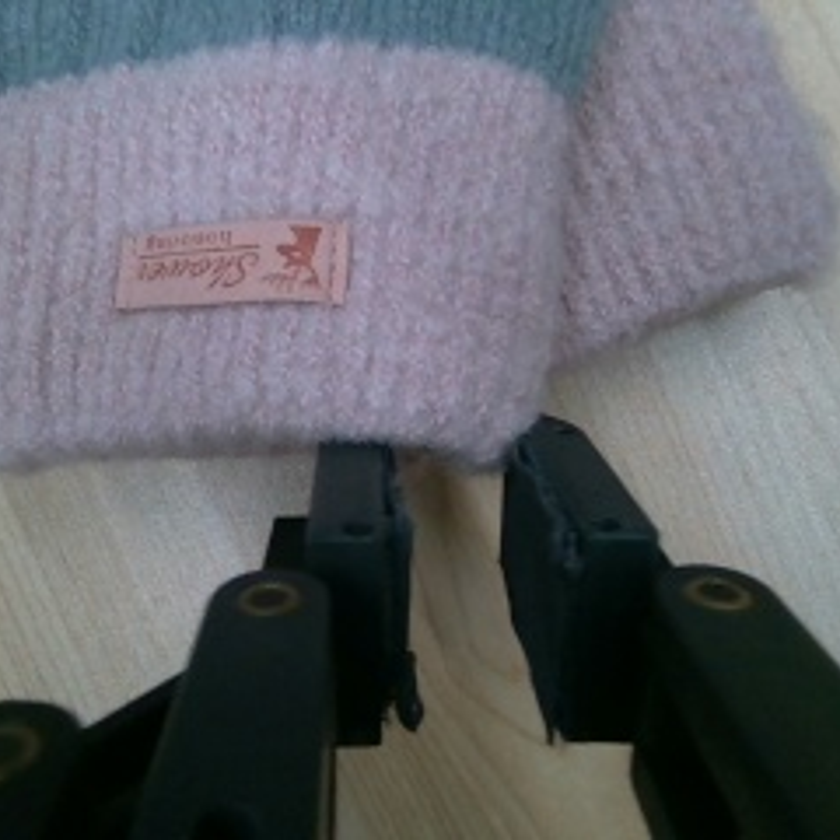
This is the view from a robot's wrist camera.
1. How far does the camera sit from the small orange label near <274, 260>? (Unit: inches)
Its depth is about 4.0 in.
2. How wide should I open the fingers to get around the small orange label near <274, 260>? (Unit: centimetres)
1.0 cm wide.
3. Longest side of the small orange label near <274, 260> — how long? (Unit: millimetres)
Roughly 31 mm at its longest.
